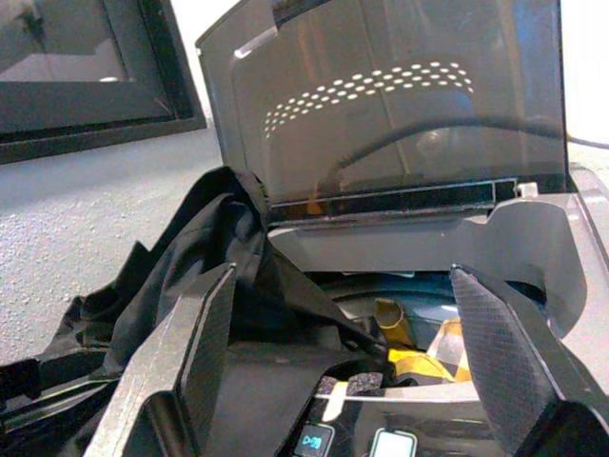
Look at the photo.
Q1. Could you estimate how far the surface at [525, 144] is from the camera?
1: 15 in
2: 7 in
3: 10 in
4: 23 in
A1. 1

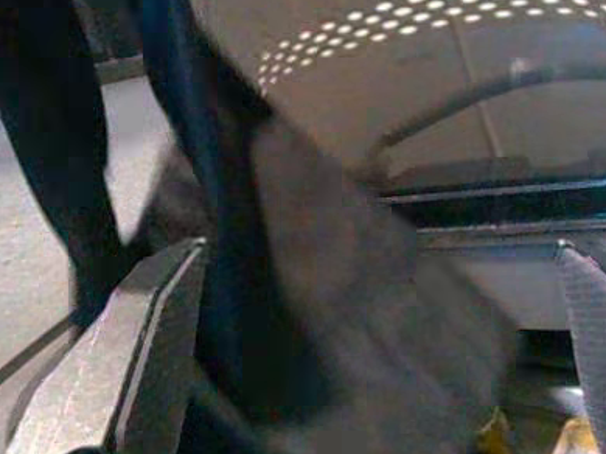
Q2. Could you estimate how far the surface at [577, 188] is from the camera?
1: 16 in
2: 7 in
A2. 1

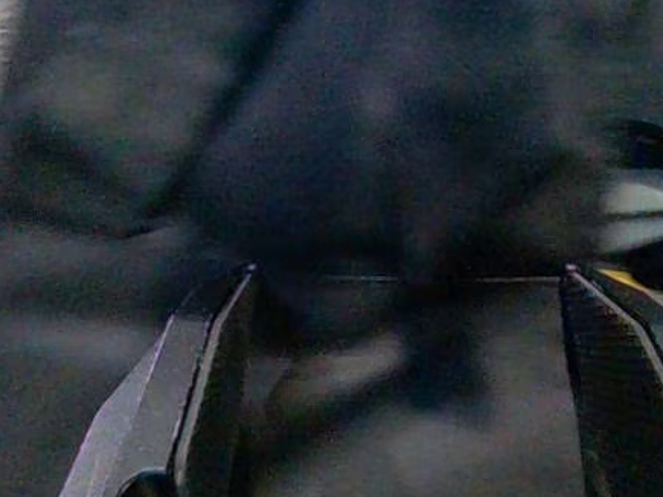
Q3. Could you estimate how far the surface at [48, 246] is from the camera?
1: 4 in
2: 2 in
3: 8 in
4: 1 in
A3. 1

